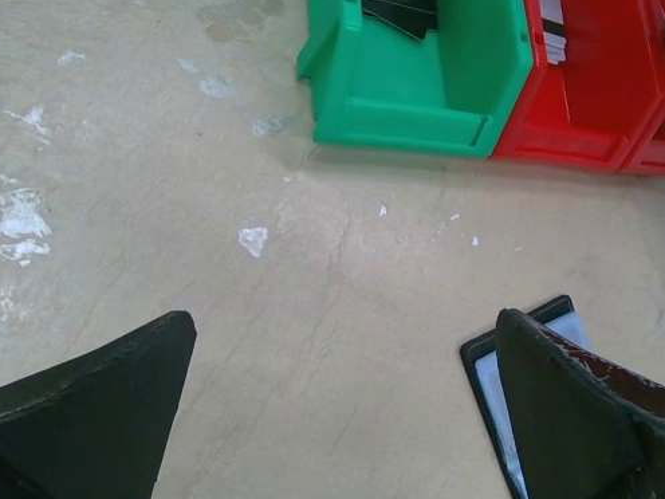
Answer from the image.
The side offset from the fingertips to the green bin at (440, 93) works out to 5.9 cm to the right.
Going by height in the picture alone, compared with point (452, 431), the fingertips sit higher.
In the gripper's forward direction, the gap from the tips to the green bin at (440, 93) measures 24.1 cm.
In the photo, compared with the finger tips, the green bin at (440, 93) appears higher.
